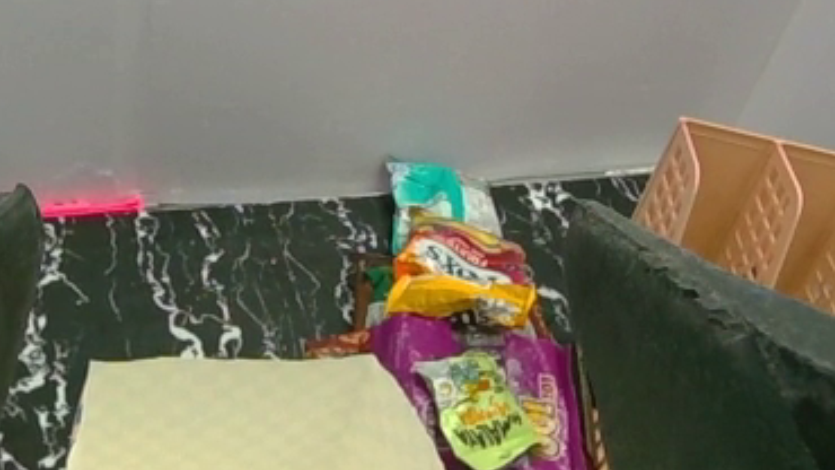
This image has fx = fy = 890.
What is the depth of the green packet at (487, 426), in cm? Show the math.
Physical size ≈ 8.9 cm
Endpoints: (453, 358), (506, 465)
Size in the image = √((506 - 453)² + (465 - 358)²) = 119 px
Depth = focal length · physical size / size in the image = 890 · 8.9 / 119 = 66.6 cm
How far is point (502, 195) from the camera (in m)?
1.061
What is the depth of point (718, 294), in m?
0.099
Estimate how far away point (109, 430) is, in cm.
46.8
